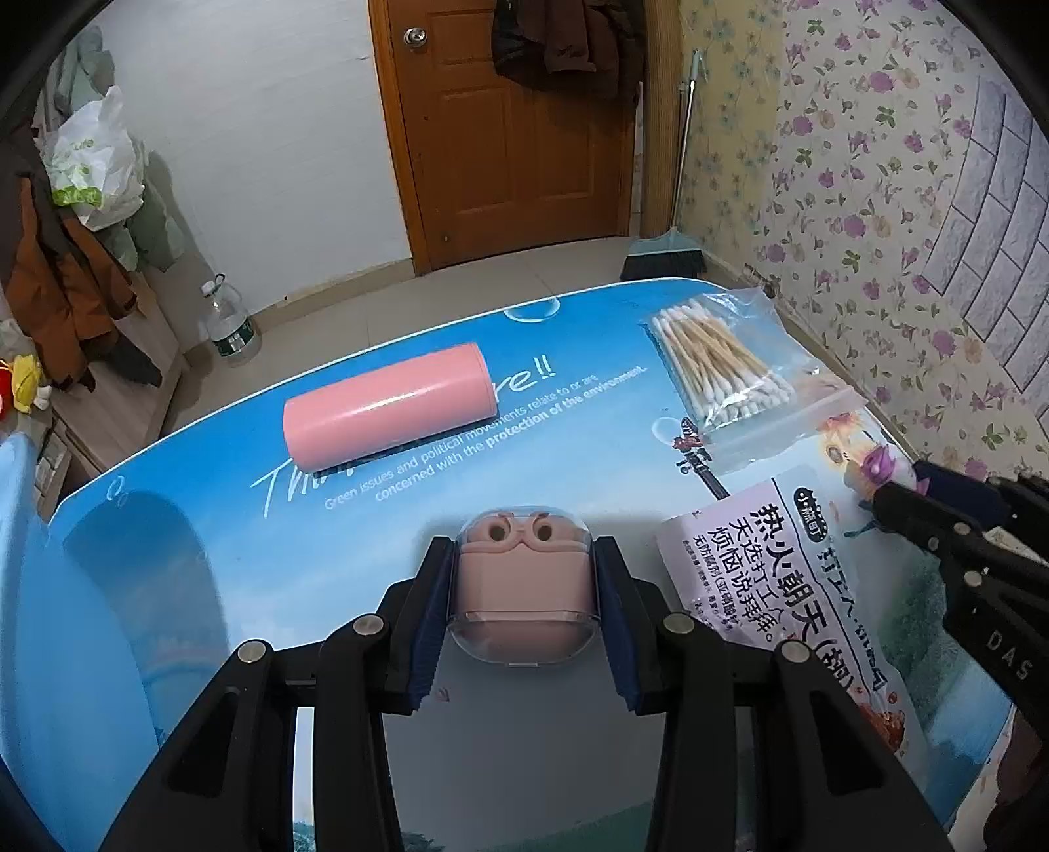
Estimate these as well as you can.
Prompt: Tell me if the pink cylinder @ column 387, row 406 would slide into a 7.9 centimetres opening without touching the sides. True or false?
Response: True

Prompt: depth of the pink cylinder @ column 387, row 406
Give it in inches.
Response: It's about 5.9 inches away.

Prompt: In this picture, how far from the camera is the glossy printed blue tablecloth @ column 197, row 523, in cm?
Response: It's roughly 14.4 centimetres from the lens.

